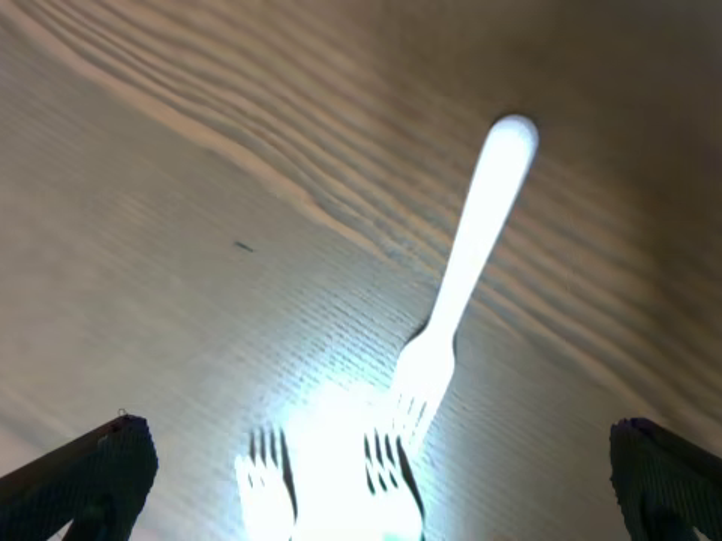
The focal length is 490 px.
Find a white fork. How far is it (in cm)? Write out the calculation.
Pixel: (424, 362)
Endpoints: (399, 434), (519, 116)
Apparent span = √((519 − 399)² + (434 − 116)²) = 340 px
Actual span ≈ 16.4 cm
Distance = focal length × actual span ÷ apparent span = 490 × 16.4 ÷ 340 = 23.6 cm
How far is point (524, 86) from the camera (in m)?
0.223
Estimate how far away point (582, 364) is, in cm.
23.3
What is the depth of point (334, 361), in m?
0.245
